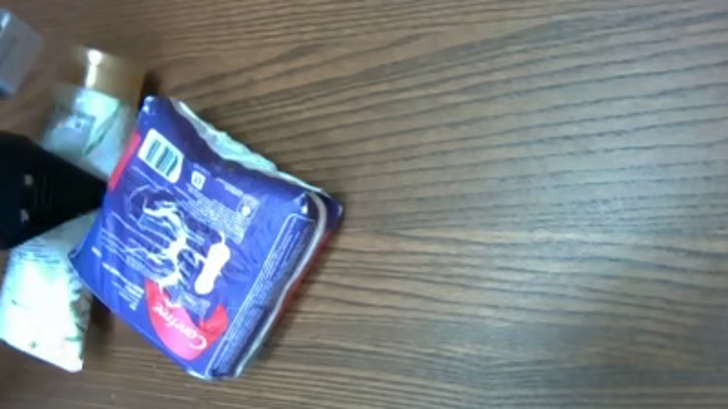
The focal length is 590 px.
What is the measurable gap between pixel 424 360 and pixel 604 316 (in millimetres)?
108

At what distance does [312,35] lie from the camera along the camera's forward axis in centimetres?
39.8

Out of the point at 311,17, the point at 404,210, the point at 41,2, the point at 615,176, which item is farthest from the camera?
the point at 41,2

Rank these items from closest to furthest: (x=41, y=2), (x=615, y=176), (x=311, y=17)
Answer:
(x=615, y=176)
(x=311, y=17)
(x=41, y=2)

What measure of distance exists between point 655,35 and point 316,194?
0.206m

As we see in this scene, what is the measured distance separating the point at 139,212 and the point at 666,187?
30.0 cm

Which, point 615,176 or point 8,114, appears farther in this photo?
point 8,114

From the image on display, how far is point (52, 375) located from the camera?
45.9 centimetres

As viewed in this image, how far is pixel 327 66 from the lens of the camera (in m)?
0.391

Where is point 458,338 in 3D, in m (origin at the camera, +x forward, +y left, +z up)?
(0.342, -0.056, -0.079)

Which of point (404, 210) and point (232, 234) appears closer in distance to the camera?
point (232, 234)

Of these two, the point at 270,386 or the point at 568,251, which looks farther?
the point at 270,386

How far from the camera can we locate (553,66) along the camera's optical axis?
1.100 feet

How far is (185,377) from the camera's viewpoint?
413mm

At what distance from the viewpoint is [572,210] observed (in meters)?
0.324

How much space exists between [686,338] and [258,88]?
1.000 ft

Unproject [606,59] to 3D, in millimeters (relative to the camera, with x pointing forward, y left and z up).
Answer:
(324, -136, 81)

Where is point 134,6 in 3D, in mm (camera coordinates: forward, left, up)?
(456, 163, 141)

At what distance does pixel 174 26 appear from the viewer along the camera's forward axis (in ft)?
1.447

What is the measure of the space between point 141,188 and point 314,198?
0.109 metres

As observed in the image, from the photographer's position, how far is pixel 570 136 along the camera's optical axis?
32.8cm

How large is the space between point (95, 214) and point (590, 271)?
12.37 inches

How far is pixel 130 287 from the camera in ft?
1.196
